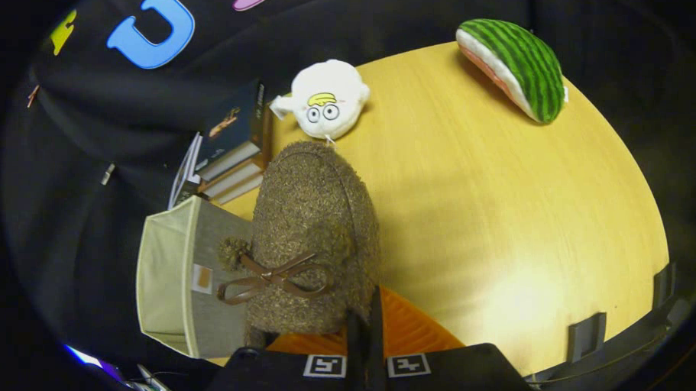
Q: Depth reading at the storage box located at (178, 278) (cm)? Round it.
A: 38
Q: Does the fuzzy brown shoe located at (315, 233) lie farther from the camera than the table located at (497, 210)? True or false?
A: False.
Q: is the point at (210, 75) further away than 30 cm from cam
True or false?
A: True.
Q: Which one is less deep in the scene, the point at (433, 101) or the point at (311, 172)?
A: point at (311, 172)
